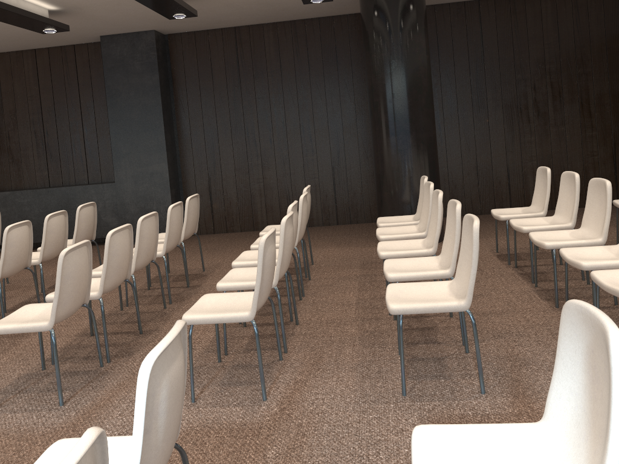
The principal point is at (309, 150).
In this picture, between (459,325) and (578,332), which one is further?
(459,325)

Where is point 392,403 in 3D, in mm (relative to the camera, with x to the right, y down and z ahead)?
(432, 1328, 2773)

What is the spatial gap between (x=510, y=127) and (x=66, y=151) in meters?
6.84

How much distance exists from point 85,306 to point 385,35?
4.27 m

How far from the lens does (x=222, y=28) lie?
810 centimetres

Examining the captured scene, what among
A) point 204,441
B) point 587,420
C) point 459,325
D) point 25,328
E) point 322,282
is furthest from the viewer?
point 322,282

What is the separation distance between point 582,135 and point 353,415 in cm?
640

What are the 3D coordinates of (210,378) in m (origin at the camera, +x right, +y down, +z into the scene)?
(-0.61, 1.40, 3.26)

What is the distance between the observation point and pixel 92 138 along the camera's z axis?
330 inches

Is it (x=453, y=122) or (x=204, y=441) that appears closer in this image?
(x=204, y=441)

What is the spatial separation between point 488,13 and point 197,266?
17.6 feet

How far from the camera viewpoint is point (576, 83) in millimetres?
7636

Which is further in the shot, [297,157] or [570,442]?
[297,157]

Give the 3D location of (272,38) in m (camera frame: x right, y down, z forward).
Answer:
(-0.55, -1.70, 8.03)

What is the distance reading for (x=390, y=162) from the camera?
6254 mm

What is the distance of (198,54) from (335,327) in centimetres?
542

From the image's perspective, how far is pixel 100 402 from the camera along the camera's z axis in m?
3.08

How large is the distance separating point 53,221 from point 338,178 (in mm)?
4124

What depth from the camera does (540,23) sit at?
25.1 ft

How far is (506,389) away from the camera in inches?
111

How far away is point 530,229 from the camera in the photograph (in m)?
4.53

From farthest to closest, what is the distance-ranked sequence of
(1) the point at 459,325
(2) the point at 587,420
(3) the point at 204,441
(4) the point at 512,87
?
(4) the point at 512,87
(1) the point at 459,325
(3) the point at 204,441
(2) the point at 587,420

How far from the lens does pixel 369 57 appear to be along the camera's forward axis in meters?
6.37
